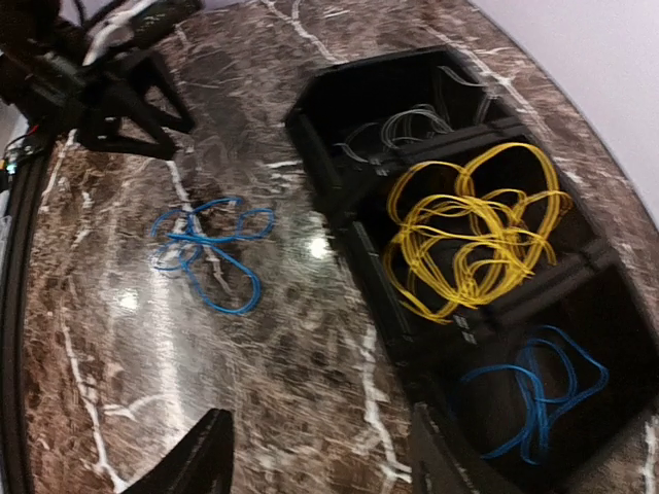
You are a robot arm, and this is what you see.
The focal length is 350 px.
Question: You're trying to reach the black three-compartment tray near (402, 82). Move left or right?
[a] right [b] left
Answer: a

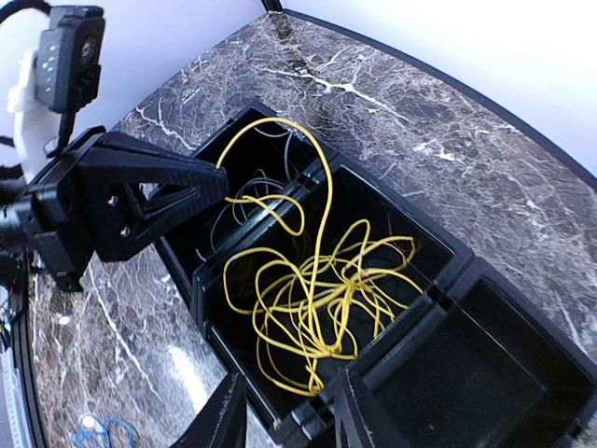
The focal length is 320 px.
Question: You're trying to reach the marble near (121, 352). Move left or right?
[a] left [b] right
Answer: a

